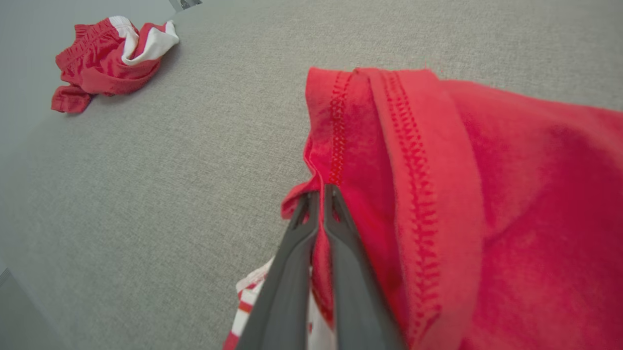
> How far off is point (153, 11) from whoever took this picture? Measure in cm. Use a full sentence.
Point (153, 11) has a depth from the camera of 75.7cm.
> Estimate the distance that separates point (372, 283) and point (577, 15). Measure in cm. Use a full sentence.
From point (372, 283) to point (577, 15) it is 28.6cm.
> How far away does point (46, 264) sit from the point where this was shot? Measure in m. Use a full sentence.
In this image, the depth of point (46, 264) is roughly 0.199m.
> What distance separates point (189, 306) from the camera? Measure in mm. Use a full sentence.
Relative to the camera, point (189, 306) sits at a depth of 143mm.
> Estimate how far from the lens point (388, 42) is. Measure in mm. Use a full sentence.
The camera sees point (388, 42) at a depth of 213mm.
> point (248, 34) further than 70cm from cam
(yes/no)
No.
